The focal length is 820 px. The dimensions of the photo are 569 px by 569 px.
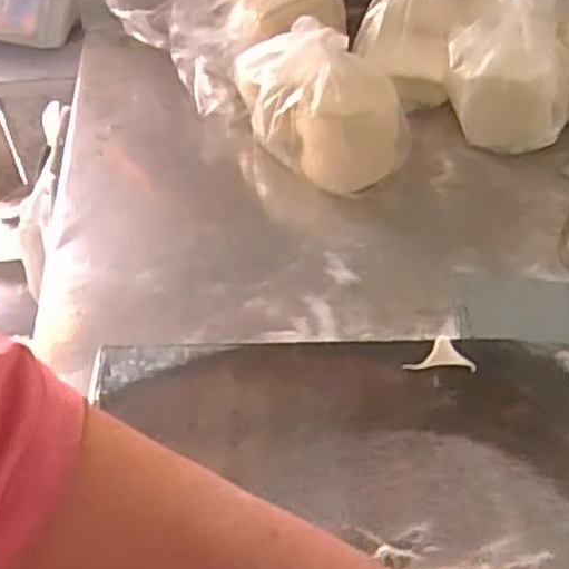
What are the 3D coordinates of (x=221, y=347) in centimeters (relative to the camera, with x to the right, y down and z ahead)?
(-4.9, 4.9, 62.6)

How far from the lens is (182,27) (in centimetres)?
87.3

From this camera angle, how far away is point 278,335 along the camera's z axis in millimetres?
653

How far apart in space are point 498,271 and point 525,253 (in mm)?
35

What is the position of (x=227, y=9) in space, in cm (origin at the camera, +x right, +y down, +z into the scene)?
(-5.9, -28.4, 86.6)

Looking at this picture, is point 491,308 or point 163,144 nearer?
point 491,308

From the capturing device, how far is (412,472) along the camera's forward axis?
544 millimetres

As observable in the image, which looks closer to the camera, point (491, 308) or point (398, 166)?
point (491, 308)

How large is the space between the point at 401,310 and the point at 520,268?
11.2 cm

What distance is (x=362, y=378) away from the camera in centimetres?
60.1

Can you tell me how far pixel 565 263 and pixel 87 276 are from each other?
1.334ft

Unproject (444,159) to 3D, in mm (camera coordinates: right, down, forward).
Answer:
(153, -119, 805)

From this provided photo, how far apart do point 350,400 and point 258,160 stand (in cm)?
31.8

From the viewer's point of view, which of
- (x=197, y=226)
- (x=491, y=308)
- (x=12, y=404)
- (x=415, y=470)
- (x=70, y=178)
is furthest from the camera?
(x=70, y=178)

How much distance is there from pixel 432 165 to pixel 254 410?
34.3 centimetres

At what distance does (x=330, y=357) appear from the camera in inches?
24.35

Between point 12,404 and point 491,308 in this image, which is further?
point 491,308

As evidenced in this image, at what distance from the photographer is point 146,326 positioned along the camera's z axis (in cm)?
65.8

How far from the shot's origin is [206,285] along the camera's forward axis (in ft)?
2.276

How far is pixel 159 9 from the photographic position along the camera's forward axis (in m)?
0.848

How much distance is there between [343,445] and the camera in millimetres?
554

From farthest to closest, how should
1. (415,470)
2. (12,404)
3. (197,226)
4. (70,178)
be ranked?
(70,178)
(197,226)
(415,470)
(12,404)
